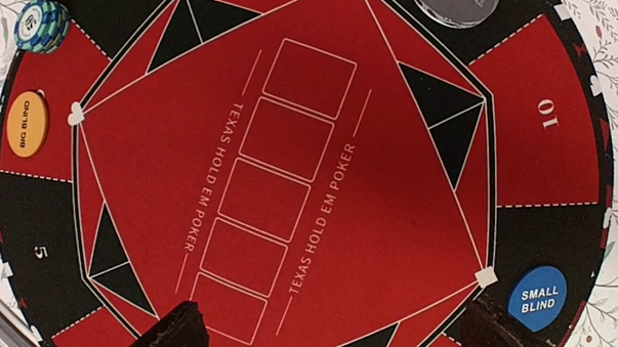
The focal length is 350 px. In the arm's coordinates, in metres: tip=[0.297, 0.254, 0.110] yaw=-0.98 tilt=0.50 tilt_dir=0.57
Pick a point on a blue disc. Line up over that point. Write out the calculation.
Blue disc: pixel (538, 297)
Spot straight below the gripper: (330, 245)
Error right in the picture ≈ 0.138 m
Error up in the picture ≈ -0.048 m
Picture right, in the arm's axes = (cos(yaw), sin(yaw)) = (cos(-0.98), sin(-0.98)) = (0.557, -0.830)
Picture up, in the arm's axes = (-sin(yaw), cos(yaw)) = (0.830, 0.557)
Move = error right × picture right + error up × picture up = 0.138 × (0.557, -0.830) + (-0.048) × (0.830, 0.557) = (0.037, -0.141) m
New position = tip + move = (0.297, 0.254) + (0.037, -0.141) = (0.334, 0.113) m
Length of the move = √(0.037² + (-0.141)²) = 0.146 m
Lined up already (within 0.02 m)? 0.146 ≥ 0.02, so no
